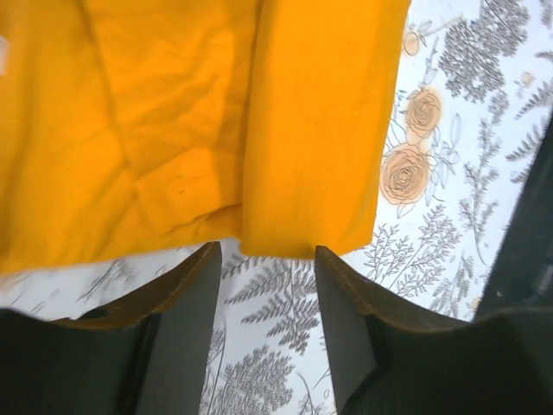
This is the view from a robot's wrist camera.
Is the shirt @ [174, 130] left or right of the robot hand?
left

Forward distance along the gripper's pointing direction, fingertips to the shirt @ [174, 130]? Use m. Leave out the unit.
0.049

